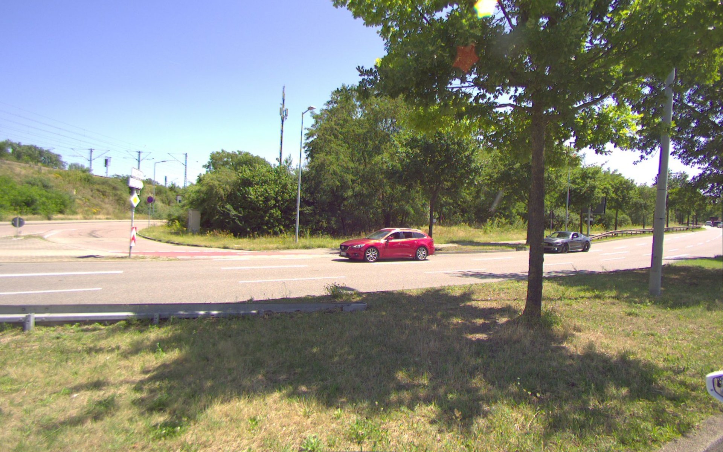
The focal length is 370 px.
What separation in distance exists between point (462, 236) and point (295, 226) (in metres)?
14.8

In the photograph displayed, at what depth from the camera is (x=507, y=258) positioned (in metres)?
17.4

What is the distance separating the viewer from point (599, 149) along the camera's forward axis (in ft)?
20.6

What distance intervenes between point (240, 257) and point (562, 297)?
12.3 m

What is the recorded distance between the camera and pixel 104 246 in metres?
18.4

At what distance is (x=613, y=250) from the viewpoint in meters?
23.3

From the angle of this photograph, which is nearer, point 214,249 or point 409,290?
point 409,290

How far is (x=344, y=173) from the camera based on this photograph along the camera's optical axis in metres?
29.5

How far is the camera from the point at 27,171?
4415 cm

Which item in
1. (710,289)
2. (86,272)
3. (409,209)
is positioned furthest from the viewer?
(409,209)

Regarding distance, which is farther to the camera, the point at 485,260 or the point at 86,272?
the point at 485,260

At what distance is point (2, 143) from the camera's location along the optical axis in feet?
173

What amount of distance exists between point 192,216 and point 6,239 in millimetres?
12535

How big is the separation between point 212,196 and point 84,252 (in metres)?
13.4

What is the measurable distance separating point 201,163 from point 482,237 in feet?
116

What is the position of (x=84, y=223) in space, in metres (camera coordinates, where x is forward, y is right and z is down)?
(33.77, -25.44, -0.42)

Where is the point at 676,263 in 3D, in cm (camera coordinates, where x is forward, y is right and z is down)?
(1377, 1158, 124)

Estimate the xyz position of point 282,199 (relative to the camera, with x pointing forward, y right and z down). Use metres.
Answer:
(28.72, -6.29, -2.16)

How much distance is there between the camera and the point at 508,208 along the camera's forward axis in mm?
44523

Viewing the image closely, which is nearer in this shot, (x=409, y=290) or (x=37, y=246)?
(x=409, y=290)

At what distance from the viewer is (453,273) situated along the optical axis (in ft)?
38.3

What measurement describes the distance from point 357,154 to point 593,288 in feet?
111

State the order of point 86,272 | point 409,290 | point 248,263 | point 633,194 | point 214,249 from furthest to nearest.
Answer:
point 633,194 > point 214,249 > point 248,263 > point 86,272 > point 409,290
